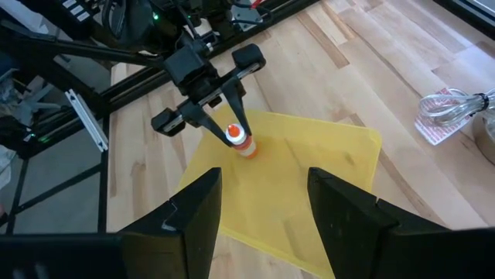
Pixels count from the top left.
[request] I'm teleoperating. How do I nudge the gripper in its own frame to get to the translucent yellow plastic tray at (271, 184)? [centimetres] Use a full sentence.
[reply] For the tool tip to get to the translucent yellow plastic tray at (271, 184), move it 2.9cm right, 15.3cm down and 25.1cm forward.
